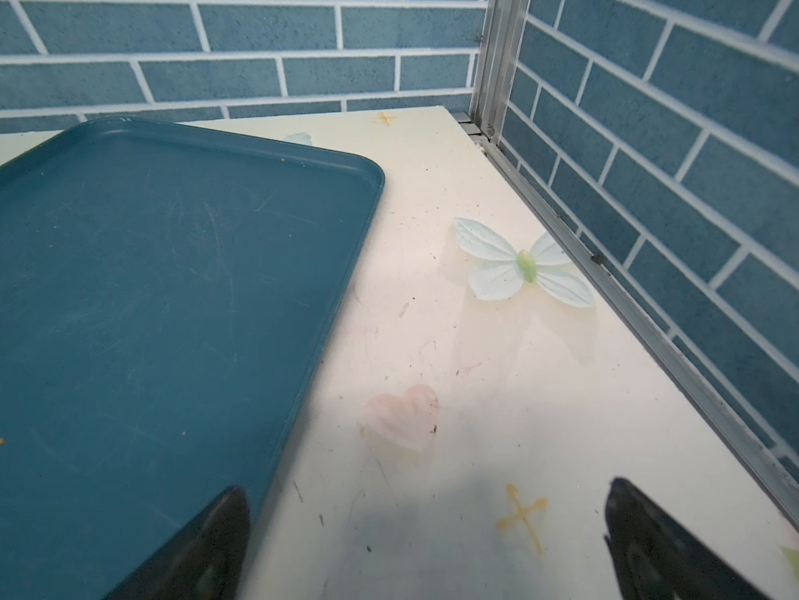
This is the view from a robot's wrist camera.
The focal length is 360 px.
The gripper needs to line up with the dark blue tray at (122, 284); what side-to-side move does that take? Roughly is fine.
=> 7 inches to the left
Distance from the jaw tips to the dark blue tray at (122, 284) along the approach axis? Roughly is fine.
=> about 5 inches
